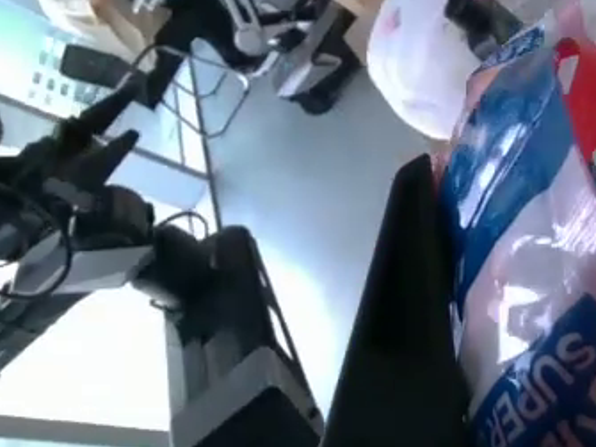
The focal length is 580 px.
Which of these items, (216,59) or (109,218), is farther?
(216,59)

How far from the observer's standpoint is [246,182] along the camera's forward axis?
3011 mm

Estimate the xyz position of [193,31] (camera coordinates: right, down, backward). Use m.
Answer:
(-0.524, -0.996, -3.117)

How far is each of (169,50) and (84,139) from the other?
265.5cm

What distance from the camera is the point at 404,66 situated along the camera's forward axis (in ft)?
2.20

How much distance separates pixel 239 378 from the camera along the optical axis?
577 millimetres

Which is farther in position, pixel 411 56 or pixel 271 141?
pixel 271 141

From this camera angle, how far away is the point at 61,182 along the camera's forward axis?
1.920 ft

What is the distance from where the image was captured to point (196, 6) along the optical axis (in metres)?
3.08

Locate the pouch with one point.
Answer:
(591, 234)

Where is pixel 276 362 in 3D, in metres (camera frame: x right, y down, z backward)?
(-0.018, 0.136, -0.582)

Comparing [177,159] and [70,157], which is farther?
[177,159]

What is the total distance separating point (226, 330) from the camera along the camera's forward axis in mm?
642

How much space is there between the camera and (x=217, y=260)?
2.350 ft

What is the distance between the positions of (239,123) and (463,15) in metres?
2.89

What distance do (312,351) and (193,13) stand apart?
1914 mm

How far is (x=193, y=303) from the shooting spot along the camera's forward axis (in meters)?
0.70

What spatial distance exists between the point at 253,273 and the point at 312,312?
4.971ft
